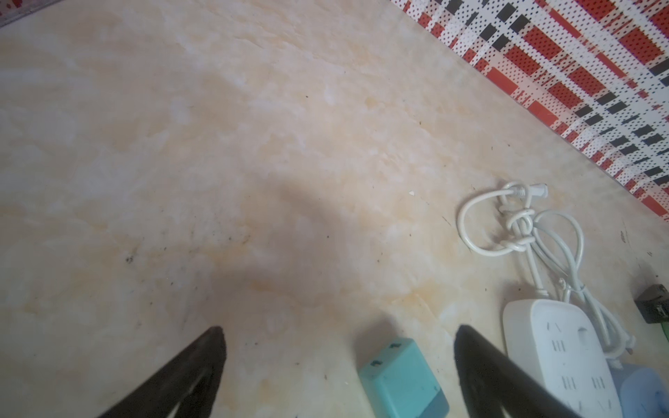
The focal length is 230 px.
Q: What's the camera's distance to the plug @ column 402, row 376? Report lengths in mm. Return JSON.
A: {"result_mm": 148}
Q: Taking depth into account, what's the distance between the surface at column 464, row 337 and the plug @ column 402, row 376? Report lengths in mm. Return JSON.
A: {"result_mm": 82}
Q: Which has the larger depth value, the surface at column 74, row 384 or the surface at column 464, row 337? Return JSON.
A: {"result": "surface at column 74, row 384"}
